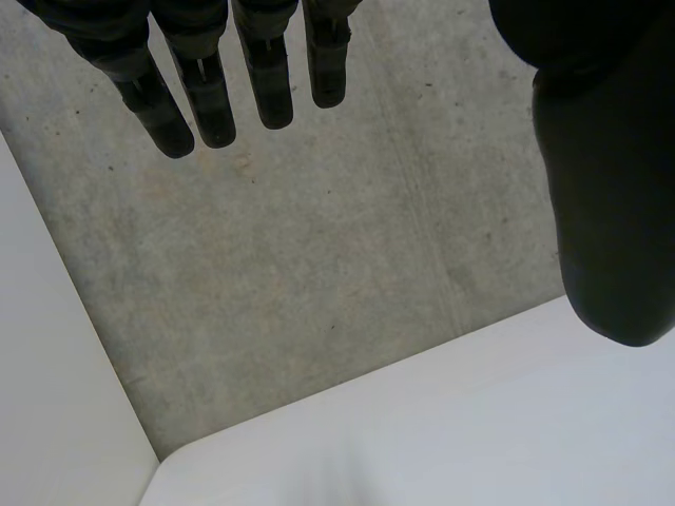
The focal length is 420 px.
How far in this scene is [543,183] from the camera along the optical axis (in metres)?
0.710

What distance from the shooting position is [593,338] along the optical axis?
57.5 centimetres
